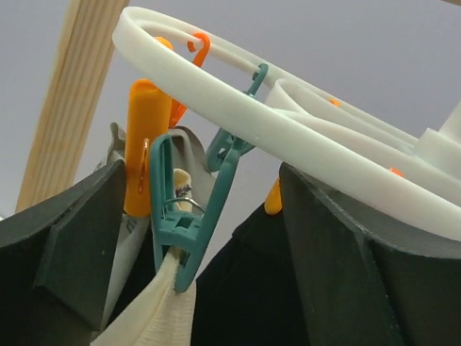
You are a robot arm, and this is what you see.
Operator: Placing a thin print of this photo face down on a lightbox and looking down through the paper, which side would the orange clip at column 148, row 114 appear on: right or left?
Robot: right
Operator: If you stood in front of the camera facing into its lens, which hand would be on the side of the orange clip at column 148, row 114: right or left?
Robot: right
